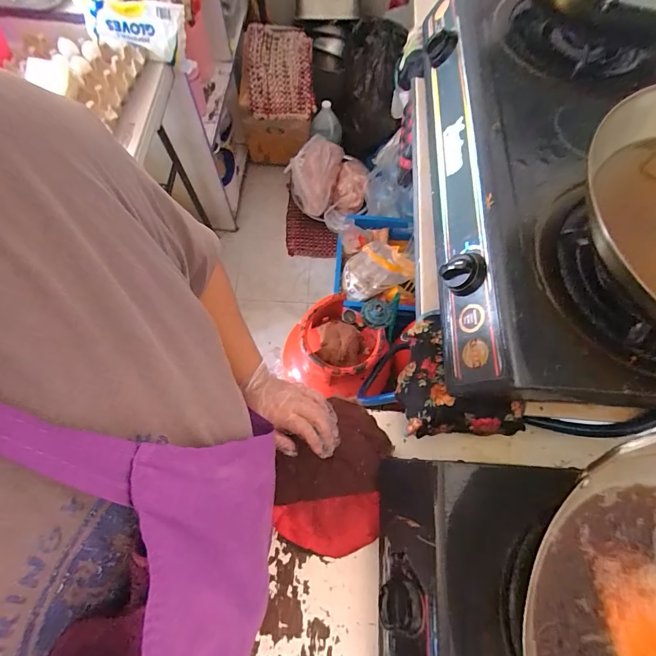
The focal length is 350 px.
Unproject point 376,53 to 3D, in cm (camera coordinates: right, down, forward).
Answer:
(19.0, -106.9, 134.3)

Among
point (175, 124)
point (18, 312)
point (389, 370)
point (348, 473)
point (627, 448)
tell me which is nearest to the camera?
point (18, 312)

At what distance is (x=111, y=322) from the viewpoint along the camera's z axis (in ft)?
0.594

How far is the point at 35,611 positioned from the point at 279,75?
1.701 meters

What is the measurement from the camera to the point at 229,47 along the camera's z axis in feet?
4.426

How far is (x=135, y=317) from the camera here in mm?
192

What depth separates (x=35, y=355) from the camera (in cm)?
15.2

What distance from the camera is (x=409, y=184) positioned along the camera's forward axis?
116.1cm

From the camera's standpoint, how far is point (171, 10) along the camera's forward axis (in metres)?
0.790

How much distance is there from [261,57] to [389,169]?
0.729 meters

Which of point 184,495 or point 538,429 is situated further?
point 538,429

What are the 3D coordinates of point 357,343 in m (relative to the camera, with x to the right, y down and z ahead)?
(0.071, 0.037, 0.835)

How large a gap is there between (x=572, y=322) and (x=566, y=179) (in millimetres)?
192

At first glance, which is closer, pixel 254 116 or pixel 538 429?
pixel 538 429

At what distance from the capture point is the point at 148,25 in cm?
80.2

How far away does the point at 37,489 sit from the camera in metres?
0.148

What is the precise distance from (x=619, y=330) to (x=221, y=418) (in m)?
0.400

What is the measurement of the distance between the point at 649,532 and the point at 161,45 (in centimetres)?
120.6

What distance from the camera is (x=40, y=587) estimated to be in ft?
0.492

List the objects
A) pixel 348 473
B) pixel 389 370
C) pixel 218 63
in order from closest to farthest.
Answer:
1. pixel 348 473
2. pixel 389 370
3. pixel 218 63

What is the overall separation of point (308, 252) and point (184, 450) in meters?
1.417

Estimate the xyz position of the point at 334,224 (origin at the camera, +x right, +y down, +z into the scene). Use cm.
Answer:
(2.0, -32.6, 108.7)
